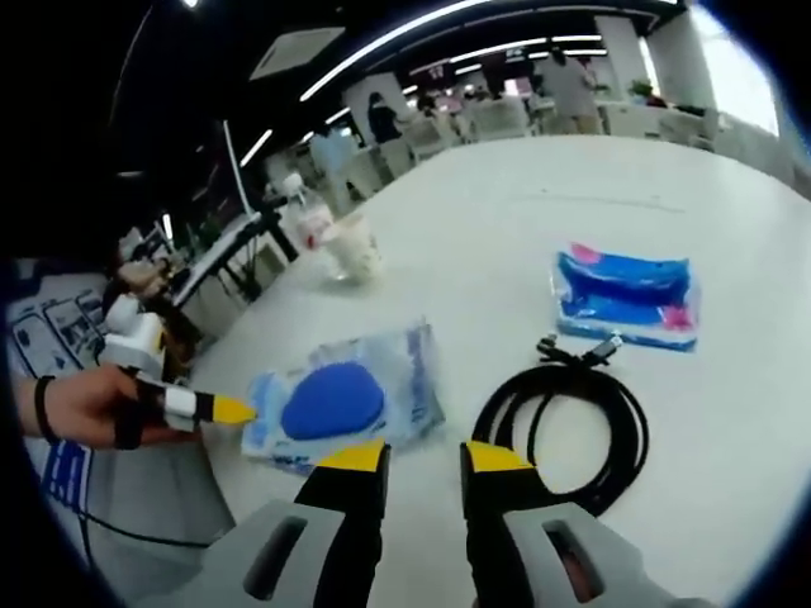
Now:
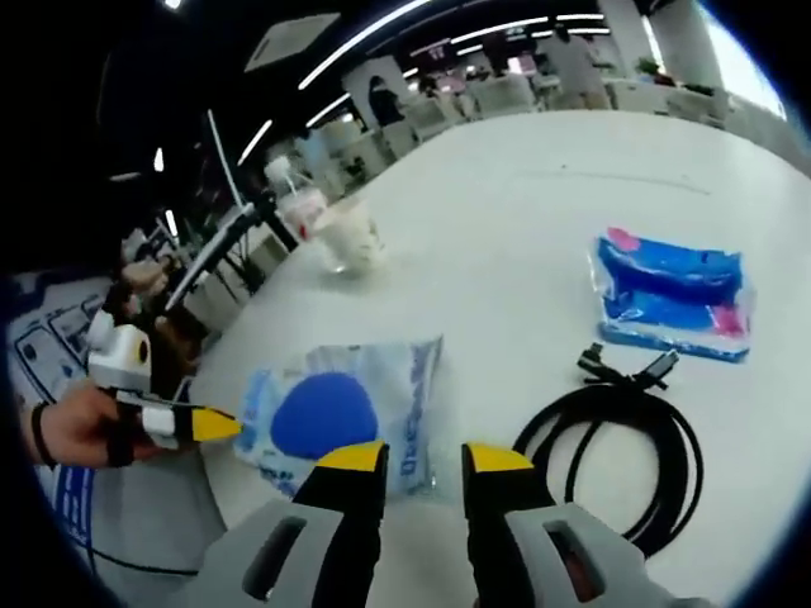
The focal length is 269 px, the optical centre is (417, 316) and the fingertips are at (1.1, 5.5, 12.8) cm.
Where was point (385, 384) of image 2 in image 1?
[388, 364]
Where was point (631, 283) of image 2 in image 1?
[585, 288]
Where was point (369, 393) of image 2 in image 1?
[374, 375]
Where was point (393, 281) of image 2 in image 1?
[389, 288]
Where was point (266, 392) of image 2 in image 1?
[272, 392]
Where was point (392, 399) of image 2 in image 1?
[394, 374]
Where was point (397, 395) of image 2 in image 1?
[399, 370]
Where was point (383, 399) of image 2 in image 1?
[387, 376]
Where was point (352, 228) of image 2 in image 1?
[356, 241]
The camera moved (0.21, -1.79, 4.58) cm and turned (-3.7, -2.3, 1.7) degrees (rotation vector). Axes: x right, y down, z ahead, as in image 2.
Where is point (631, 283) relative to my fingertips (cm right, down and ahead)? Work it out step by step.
Match in image 1: (585, 288)
Lens distortion: too large to triangulate
Estimated depth ≈ 14.1 cm
Right of the camera ≈ 14.7 cm
Down from the camera ≈ -2.3 cm
Offset = (right, down, depth) − fingertips = (14.7, -2.3, 14.1) − (1.1, 5.5, 12.8) = (13.6, -7.8, 1.3) cm
If I closed now, would that point be between the fingertips? no
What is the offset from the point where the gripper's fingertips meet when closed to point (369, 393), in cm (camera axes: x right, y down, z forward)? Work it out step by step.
Match in image 1: (374, 375)
Lens distortion: small
Corrected for the turn = (374, 375) rotated by (3.7, 2.3, -1.7) degrees = (387, 358)
Shift in y = 358 − 393 = -35 px
Pixels from centre = 358 − 316 = 42 px
Depth = (focal length × move down − pixels from centre × move ahead) / shift = (269 × (-1.79) − 42 × 4.58) / (-35) = (-481.51 − 192.36) / (-35) = -673.87 / (-35) = 19.3 cm
Right of the camera ≈ -3.6 cm
Down from the camera ≈ 5.7 cm
Offset = (right, down, depth) − fingertips = (-3.6, 5.7, 19.3) − (1.1, 5.5, 12.8) = (-4.7, 0.2, 6.5) cm
If I closed now, would that point be between the fingertips? no
